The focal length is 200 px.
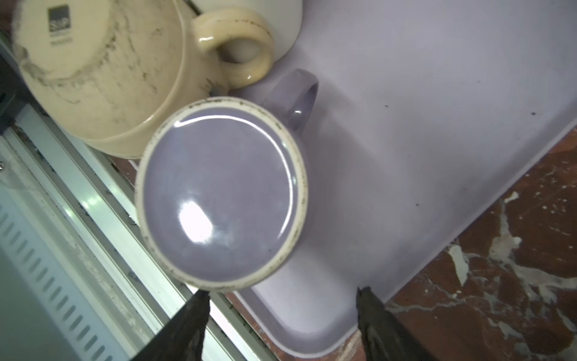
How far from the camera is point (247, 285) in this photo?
80 mm

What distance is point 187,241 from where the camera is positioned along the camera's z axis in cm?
8.3

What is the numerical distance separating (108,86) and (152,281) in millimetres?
155

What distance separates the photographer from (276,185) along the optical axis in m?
0.080

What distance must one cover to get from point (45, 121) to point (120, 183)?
3.97 inches

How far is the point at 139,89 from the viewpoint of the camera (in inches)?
3.76

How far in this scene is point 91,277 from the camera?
18.4cm

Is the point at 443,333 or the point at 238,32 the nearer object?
the point at 238,32

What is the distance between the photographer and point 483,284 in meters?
0.148

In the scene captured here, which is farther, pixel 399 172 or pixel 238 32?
pixel 399 172

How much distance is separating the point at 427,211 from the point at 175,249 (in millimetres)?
167

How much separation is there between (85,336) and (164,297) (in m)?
0.083

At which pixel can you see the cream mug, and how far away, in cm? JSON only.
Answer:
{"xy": [103, 78], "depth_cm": 9.0}

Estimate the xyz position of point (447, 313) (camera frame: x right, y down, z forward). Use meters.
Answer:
(0.124, 0.092, 0.151)

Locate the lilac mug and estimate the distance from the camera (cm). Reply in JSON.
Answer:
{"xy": [221, 193], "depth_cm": 8.3}

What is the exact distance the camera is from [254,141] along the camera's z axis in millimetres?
82

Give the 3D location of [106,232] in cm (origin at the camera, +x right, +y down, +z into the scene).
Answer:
(-16.0, 4.3, 18.7)

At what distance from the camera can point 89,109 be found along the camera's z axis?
95mm

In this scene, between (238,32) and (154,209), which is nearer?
(154,209)
